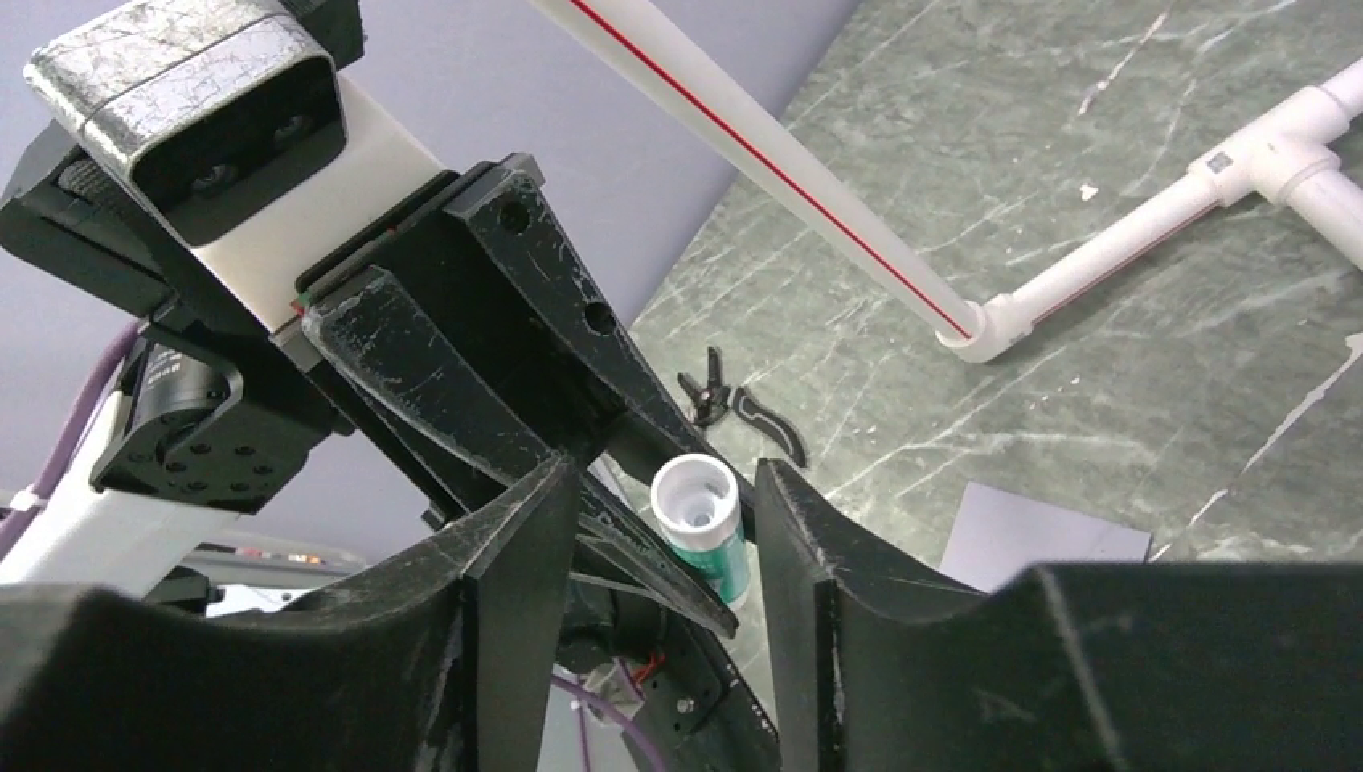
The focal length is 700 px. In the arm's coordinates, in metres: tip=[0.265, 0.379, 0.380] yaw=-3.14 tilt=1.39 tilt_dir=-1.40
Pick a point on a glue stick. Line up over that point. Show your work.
Glue stick: at (693, 494)
Spot straight below the gripper: (708, 484)
Offset right in the picture ≈ -0.005 m
Offset up in the picture ≈ -0.002 m
Picture right, in the arm's axes = (cos(yaw), sin(yaw)) = (cos(-3.14), sin(-3.14)) = (-1.000, -0.002)
Picture up, in the arm's axes = (-sin(yaw), cos(yaw)) = (0.002, -1.000)
Move = offset right × picture right + offset up × picture up = -0.005 × (-1.000, -0.002) + (-0.002) × (0.002, -1.000) = (0.005, 0.002) m
Target = tip + move = (0.265, 0.379) + (0.005, 0.002) = (0.270, 0.381) m
Length of the move = √(0.005² + 0.002²) = 0.005 m
Lined up already (within 0.02 m)? 0.005 < 0.02, so yes
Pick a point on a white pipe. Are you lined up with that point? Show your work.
White pipe: at (632, 36)
Spot straight below the gripper: (708, 484)
Offset right in the picture ≈ -0.023 m
Offset up in the picture ≈ 0.158 m
Picture right, in the arm's axes = (cos(yaw), sin(yaw)) = (cos(-3.14), sin(-3.14)) = (-1.000, -0.002)
Picture up, in the arm's axes = (-sin(yaw), cos(yaw)) = (0.002, -1.000)
Move = offset right × picture right + offset up × picture up = -0.023 × (-1.000, -0.002) + 0.158 × (0.002, -1.000) = (0.023, -0.158) m
Target = tip + move = (0.265, 0.379) + (0.023, -0.158) = (0.288, 0.221) m
Length of the move = √(0.023² + (-0.158)²) = 0.160 m
Lined up (within 0.02 m)? 0.160 ≥ 0.02, so no
